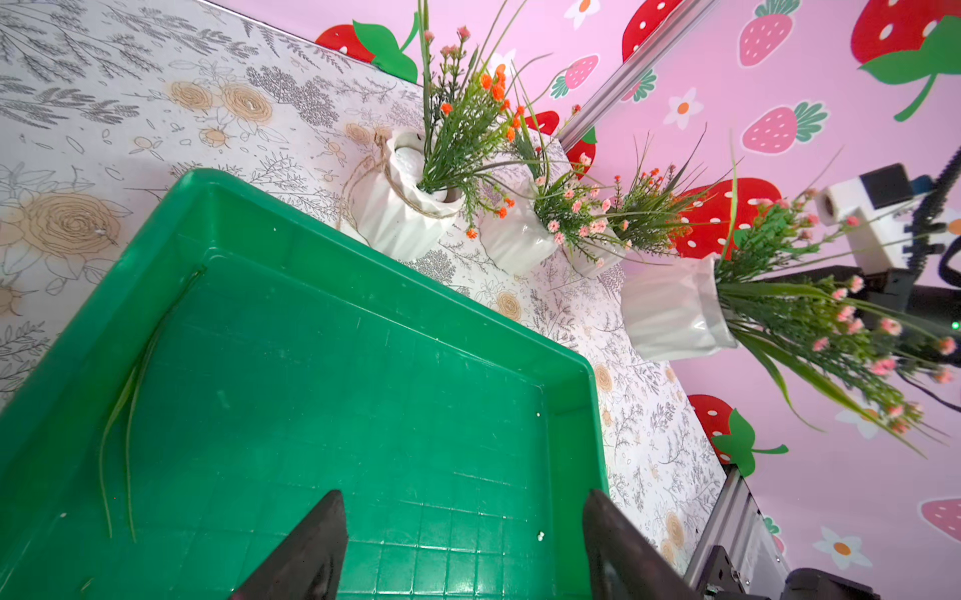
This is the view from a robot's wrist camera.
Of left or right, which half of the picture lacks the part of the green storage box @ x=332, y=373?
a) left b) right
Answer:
b
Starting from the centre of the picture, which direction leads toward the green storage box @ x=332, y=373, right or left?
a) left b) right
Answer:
a
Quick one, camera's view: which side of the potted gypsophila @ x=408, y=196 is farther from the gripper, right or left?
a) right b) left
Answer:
b
